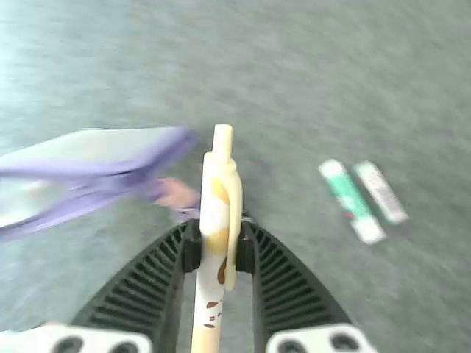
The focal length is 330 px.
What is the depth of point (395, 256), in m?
0.309
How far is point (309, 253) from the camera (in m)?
0.318
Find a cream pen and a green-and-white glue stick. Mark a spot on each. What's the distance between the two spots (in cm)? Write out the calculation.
Cream pen: pixel (221, 187), depth ~ 11.6 cm
Green-and-white glue stick: pixel (365, 224), depth ~ 30.4 cm
Difference across the image ~ 12.6 cm
Depth difference = 30.4 - 11.6 = 18.8 cm
Total distance = sqrt(difference across the image**2 + depth difference**2) = sqrt(12.6**2 + 18.8**2) = 22.6 cm
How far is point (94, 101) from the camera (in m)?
0.387
